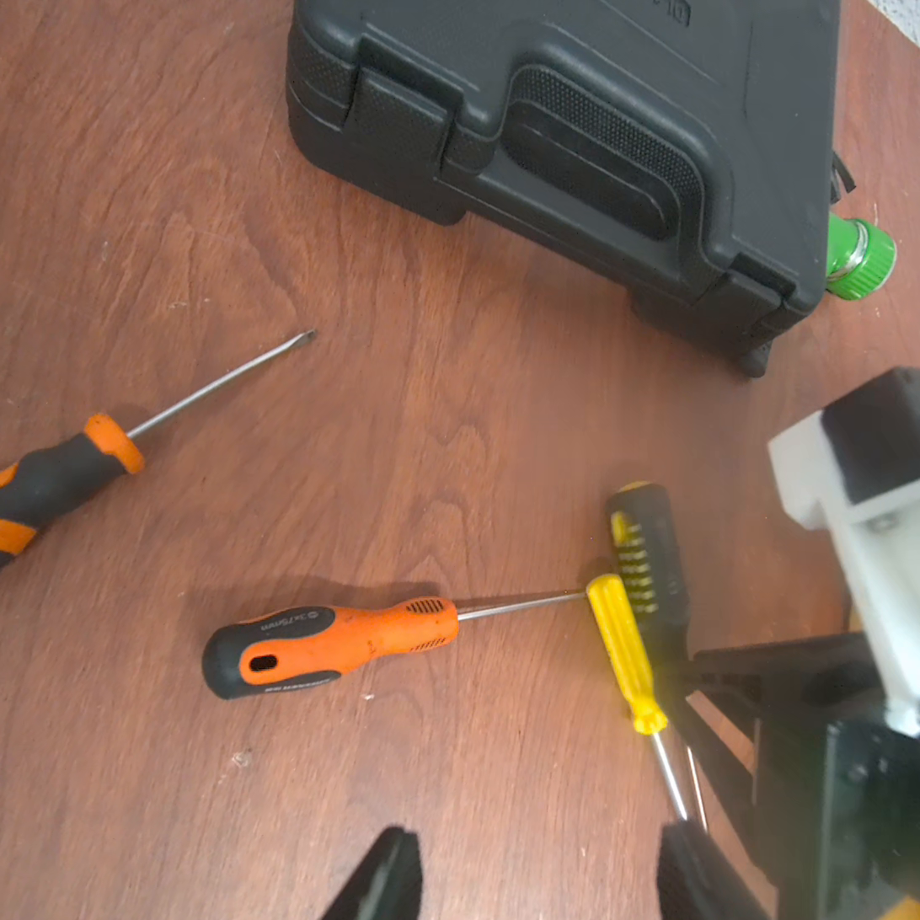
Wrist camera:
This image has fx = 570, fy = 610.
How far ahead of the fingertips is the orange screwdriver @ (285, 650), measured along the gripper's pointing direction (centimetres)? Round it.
8

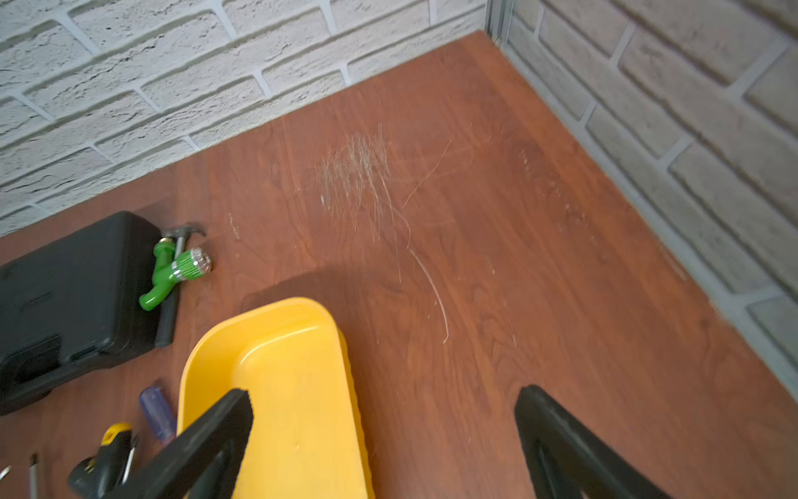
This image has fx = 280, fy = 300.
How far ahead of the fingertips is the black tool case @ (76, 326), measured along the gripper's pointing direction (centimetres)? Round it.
19

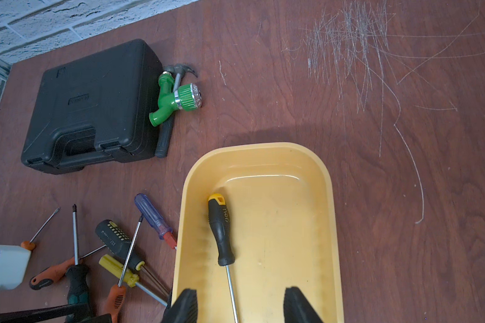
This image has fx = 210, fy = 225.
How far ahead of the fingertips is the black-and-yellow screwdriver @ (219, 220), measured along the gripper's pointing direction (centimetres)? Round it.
16

